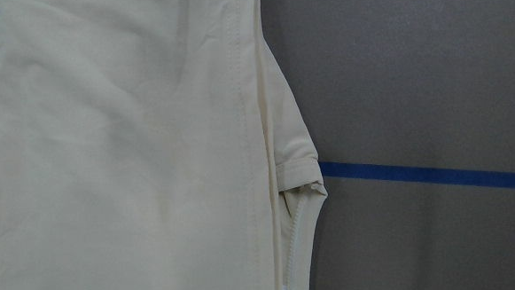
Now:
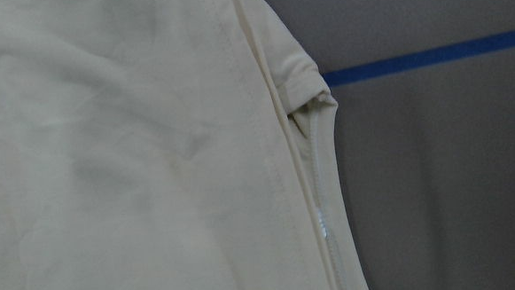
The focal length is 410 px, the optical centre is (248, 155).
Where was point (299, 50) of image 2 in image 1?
[305, 135]
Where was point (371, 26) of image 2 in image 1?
[375, 132]
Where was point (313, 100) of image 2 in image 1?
[306, 185]
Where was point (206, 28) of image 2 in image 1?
[226, 92]
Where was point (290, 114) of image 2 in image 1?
[282, 192]
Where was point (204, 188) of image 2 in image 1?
[185, 238]
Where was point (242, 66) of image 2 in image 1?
[250, 136]
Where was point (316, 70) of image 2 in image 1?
[315, 159]
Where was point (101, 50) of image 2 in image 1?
[126, 85]
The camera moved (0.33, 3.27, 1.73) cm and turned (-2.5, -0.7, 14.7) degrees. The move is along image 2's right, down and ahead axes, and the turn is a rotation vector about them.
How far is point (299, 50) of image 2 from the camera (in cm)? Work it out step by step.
In image 1: (305, 135)
Lens distortion: small
Without the rotation = (305, 135) rotated by (2.5, 0.7, -14.7) degrees = (301, 103)
Disparity in y = 103 − 50 = 53 px
Pixels from centre = 103 − 155 = -52 px
Depth = (focal length × move down − pixels from centre × move ahead) ÷ disparity = (410 × 3.27 − (-52) × 1.73) ÷ 53 = (1340.7 − (-89.96)) ÷ 53 = 1430.66 ÷ 53 = 27.0 cm
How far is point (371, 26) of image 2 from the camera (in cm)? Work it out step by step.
In image 1: (375, 132)
Lens distortion: small
Without the rotation = (375, 132) rotated by (2.5, 0.7, -14.7) degrees = (369, 82)
Disparity in y = 82 − 26 = 56 px
Pixels from centre = 82 − 155 = -73 px
Depth = (focal length × move down − pixels from centre × move ahead) ÷ disparity = (410 × 3.27 − (-73) × 1.73) ÷ 56 = (1340.7 − (-126.29)) ÷ 56 = 1466.99 ÷ 56 = 26.2 cm
